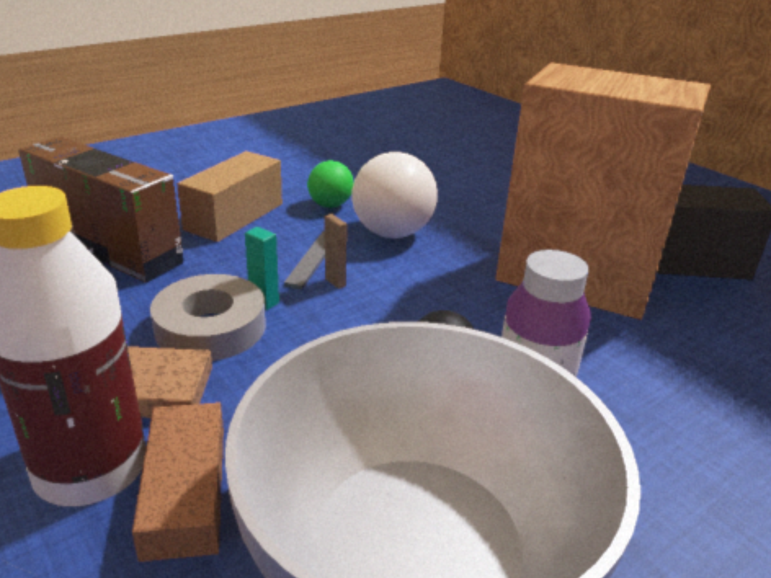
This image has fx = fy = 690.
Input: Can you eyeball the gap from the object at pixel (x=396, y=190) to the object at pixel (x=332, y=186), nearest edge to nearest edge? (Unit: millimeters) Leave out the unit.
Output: 20
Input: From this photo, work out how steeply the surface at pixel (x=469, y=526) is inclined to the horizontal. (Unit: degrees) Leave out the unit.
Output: 0
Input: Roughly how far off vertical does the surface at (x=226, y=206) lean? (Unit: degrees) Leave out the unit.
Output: 0
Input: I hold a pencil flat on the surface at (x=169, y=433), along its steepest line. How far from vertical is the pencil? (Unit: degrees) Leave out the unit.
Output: 90
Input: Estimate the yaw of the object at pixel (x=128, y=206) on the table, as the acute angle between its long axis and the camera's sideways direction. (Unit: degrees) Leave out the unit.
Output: 33
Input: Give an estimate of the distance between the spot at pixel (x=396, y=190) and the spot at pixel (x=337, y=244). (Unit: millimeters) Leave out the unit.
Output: 73
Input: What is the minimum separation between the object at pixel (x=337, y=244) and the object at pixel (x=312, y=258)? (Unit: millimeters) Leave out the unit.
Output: 10
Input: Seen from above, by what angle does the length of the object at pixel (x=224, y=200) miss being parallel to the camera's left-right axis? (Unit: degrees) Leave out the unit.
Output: 60
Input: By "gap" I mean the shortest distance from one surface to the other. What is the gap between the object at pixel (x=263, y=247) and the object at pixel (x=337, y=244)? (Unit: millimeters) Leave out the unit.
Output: 43
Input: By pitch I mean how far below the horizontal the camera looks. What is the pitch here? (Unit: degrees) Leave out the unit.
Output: 32
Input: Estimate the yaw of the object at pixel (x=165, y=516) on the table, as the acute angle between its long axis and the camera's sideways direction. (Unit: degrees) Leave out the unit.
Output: 80
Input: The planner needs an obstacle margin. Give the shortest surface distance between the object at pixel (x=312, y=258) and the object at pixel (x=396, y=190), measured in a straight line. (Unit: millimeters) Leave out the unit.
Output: 20
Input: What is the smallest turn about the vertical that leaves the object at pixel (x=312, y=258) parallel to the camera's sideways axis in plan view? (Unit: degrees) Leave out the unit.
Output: 75
